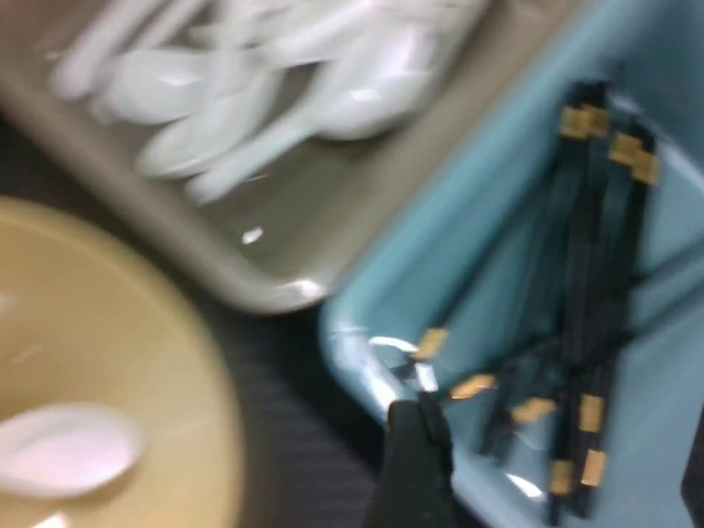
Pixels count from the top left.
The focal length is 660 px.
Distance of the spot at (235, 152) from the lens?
Approximately 35.2 centimetres.

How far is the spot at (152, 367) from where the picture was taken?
The camera is 30.1 centimetres from the spot at (152, 367).

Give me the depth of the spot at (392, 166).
33.1 centimetres from the camera.

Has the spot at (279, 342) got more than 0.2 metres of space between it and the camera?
yes

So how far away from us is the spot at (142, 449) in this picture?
Around 31.0 centimetres.

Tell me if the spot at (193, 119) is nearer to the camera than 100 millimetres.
no

